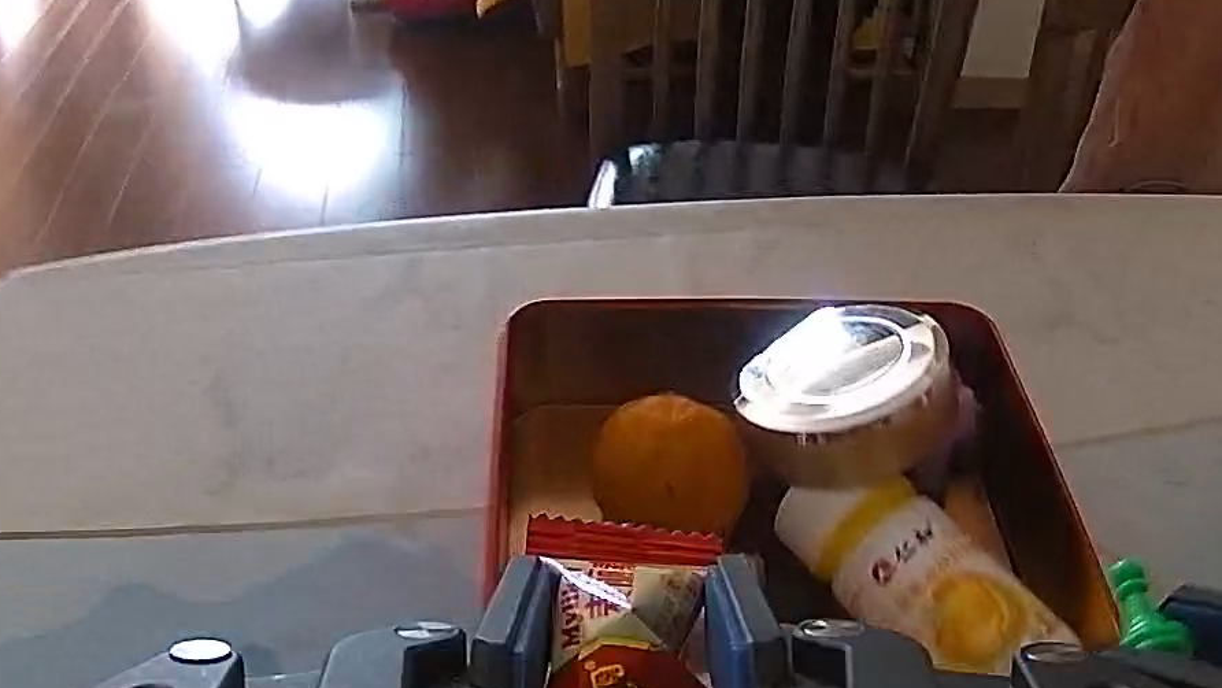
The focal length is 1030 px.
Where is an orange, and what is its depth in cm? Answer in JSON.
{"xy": [671, 465], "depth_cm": 31.6}
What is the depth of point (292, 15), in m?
2.527
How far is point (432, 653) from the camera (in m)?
0.098
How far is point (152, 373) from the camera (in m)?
0.409
